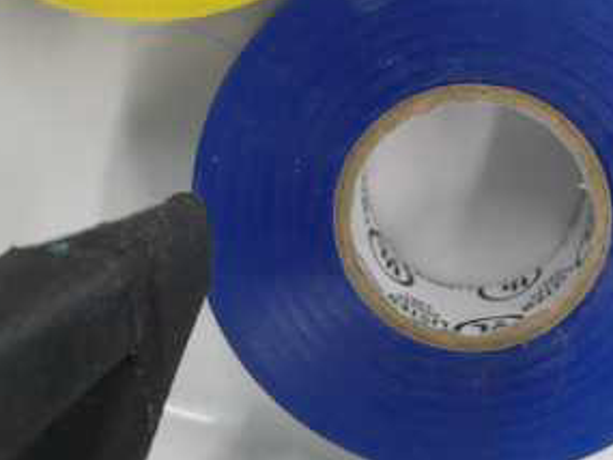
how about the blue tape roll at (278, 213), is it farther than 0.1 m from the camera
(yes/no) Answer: yes
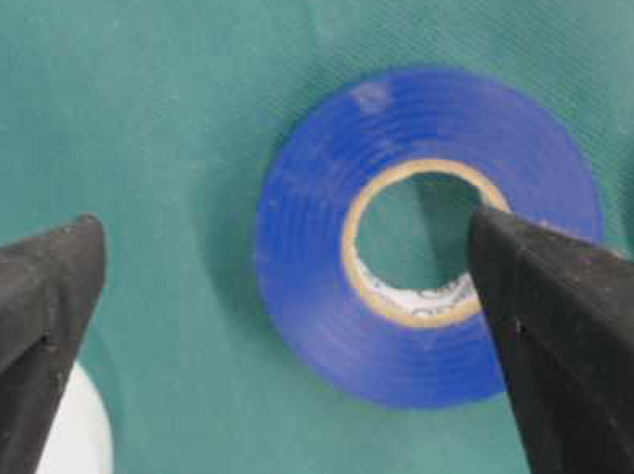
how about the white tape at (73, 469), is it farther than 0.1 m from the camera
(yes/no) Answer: yes
